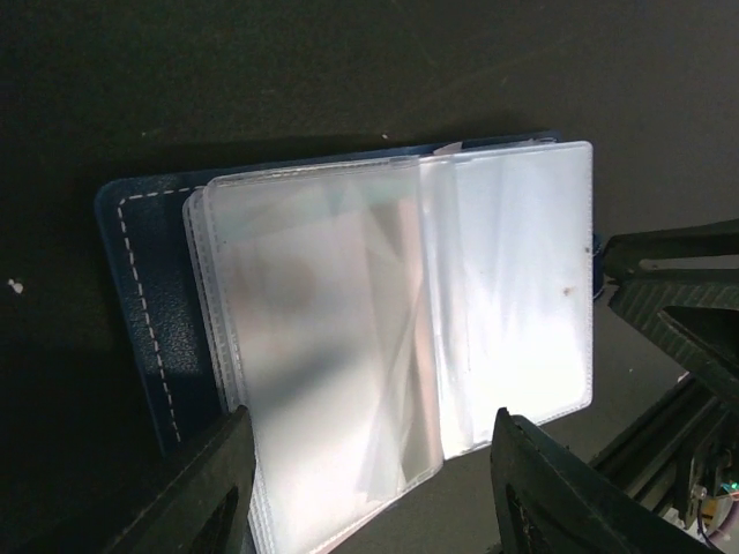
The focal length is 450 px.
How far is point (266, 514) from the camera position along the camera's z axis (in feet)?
0.341

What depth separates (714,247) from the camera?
0.173 meters

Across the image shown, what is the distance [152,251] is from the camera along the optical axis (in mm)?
88

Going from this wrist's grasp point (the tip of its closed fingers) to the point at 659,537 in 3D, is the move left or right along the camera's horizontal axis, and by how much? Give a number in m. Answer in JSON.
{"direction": "right", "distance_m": 0.032}

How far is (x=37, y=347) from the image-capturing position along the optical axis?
8.0cm

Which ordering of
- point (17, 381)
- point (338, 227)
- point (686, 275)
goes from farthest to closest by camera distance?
point (686, 275) → point (338, 227) → point (17, 381)

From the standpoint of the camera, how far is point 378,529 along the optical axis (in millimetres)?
141

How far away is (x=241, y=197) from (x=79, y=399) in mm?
49

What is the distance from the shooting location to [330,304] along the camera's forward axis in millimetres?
105

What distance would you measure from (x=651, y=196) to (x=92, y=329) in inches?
10.39

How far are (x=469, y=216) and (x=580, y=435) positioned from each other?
156 mm

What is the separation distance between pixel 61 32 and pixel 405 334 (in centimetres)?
9.6

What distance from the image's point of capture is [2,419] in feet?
0.256

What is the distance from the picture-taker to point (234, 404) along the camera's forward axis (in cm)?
9.5

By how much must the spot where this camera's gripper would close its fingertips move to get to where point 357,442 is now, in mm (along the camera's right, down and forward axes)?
(-4, 9, 22)

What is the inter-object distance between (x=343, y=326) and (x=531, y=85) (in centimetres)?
11.6

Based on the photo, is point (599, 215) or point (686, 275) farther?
point (599, 215)

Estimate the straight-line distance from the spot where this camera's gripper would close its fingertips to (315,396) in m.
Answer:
0.018

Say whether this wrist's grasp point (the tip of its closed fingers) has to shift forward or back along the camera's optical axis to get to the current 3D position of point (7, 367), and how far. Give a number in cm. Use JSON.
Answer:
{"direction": "back", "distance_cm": 1.8}

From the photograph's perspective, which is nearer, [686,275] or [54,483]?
[54,483]

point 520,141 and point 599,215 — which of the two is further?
point 599,215

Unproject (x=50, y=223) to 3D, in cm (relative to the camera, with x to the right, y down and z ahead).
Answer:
(-5.6, -1.0, 7.9)

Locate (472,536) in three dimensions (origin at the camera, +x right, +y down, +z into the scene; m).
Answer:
(0.040, 0.100, 0.176)

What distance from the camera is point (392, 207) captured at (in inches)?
4.45

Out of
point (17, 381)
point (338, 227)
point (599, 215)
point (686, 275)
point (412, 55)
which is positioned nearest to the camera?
point (17, 381)

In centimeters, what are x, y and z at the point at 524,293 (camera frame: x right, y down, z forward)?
(4.9, 0.4, 14.3)

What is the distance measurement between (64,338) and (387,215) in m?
0.073
